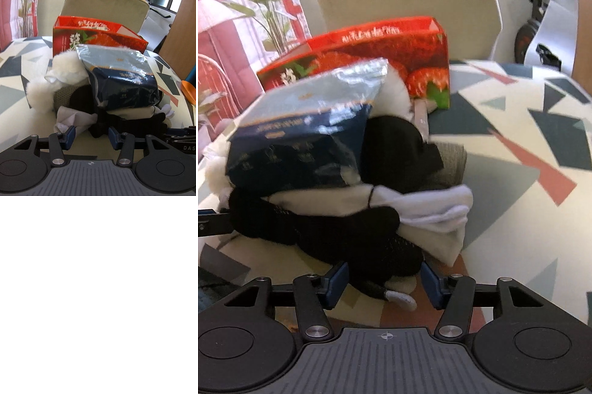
checking depth order, the open red box at column 93, row 37 or the olive knit at column 63, row 96 nearer the camera? The open red box at column 93, row 37 and the olive knit at column 63, row 96 differ in depth, and the closer of them is the olive knit.
closer one? the crumpled white cloth at column 75, row 117 / the beige chair at column 105, row 9 Comparing the crumpled white cloth at column 75, row 117 and the beige chair at column 105, row 9, the smaller distance from the camera belongs to the crumpled white cloth.
What's the z-distance of the patterned table at column 3, row 98 from the camera? Seen from the camera, the patterned table at column 3, row 98 lies at a depth of 20.7cm.
What's the camera's distance to the spot at column 161, row 101? The spot at column 161, row 101 appears at a camera distance of 33.7cm.
